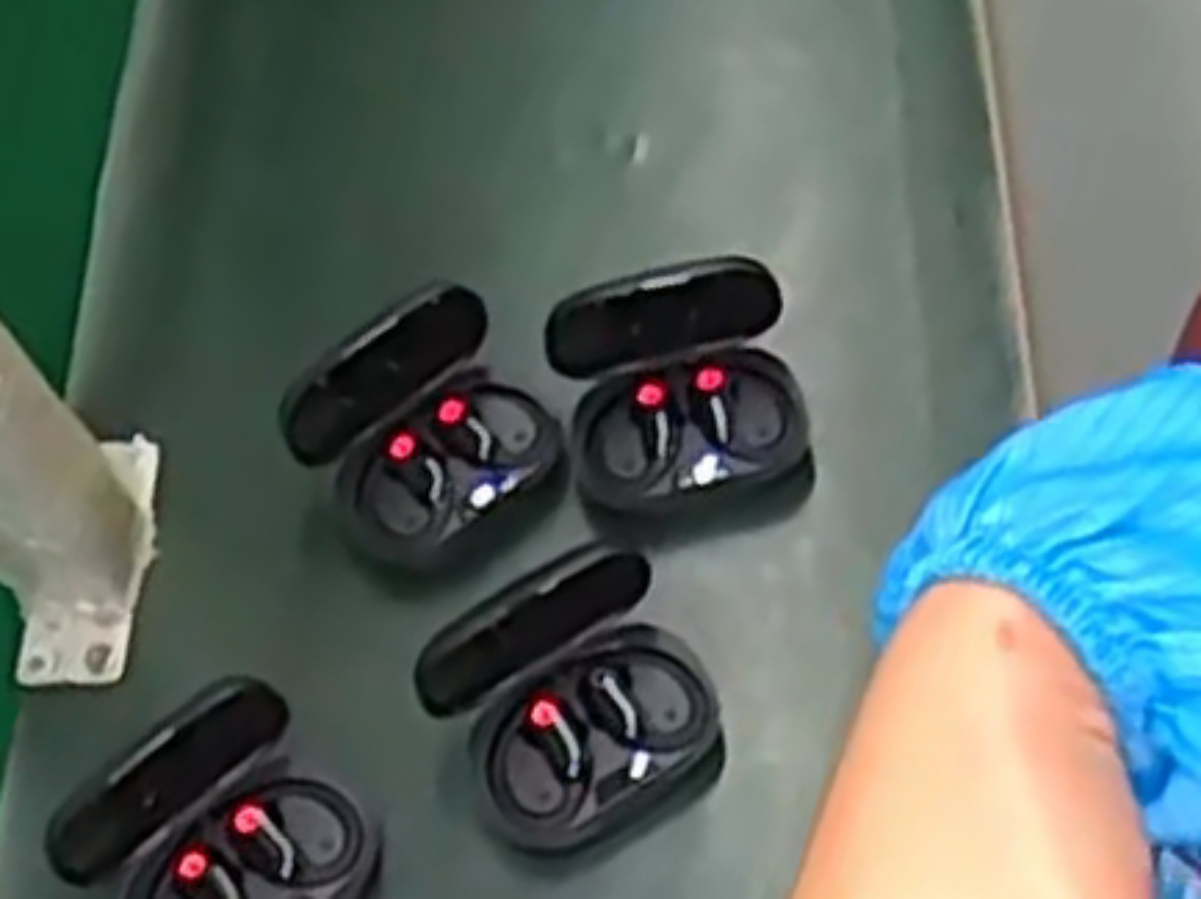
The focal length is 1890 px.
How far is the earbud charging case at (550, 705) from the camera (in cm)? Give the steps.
Endpoints: (507, 584), (640, 829)
True size: about 9.4 cm
Apparent size = sqrt((640 - 507)^2 + (829 - 584)^2) = 279 px
Distance from the camera = focal length * true size / apparent size = 1890 * 9.4 / 279 = 63.7 cm
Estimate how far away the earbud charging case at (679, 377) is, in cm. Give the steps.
Endpoints: (657, 267), (712, 524)
True size: about 9.7 cm
Apparent size = sqrt((712 - 657)^2 + (524 - 267)^2) = 263 px
Distance from the camera = focal length * true size / apparent size = 1890 * 9.7 / 263 = 69.7 cm
